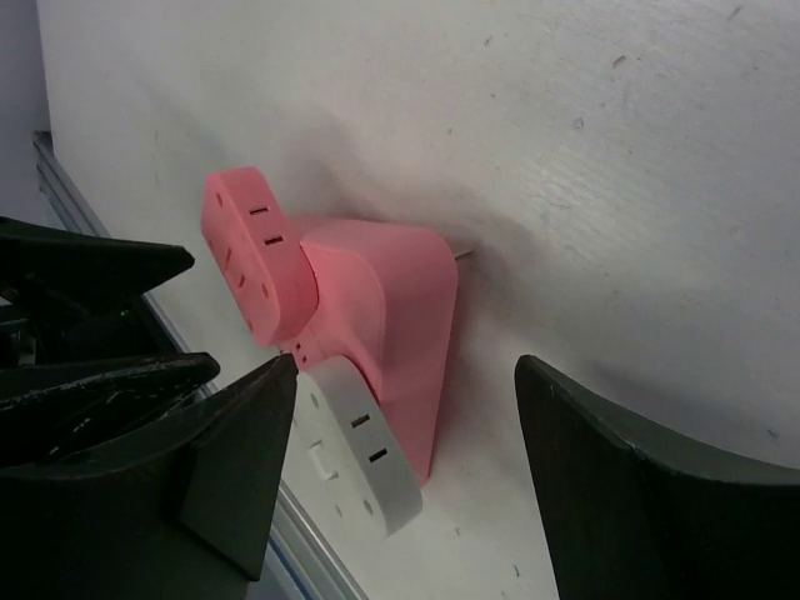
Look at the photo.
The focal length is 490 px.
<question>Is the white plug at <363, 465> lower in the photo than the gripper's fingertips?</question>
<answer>yes</answer>
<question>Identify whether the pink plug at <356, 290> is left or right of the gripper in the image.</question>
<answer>left</answer>
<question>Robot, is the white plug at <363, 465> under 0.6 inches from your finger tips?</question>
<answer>no</answer>
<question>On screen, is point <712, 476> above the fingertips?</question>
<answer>no</answer>
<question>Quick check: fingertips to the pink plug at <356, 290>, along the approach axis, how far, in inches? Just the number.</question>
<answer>0.9</answer>
